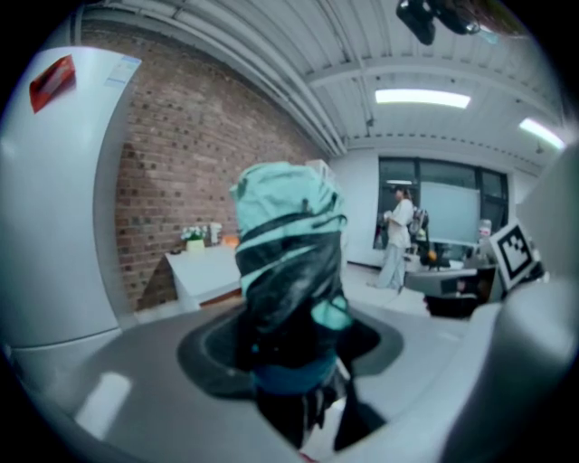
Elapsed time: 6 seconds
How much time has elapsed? The elapsed time is 6 seconds.
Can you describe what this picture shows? A fisheye view of an indoor room shows a teal and black wrapped object up close, with a brick wall on the left and a person standing near the windows in the background.
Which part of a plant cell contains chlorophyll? The chloroplasts
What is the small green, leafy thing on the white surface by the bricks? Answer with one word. Plant
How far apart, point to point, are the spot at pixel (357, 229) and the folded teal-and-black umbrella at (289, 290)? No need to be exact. Measured in 3D, the distance from the spot at pixel (357, 229) to the folded teal-and-black umbrella at (289, 290) is 3.1 m.
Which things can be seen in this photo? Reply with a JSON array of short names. ["brick wall", "person", "ceiling lights", "window", "white table", "potted plant", "black-and-white square marker", "teal and black wrapped object", "tall pale cabinet-like appliance"]
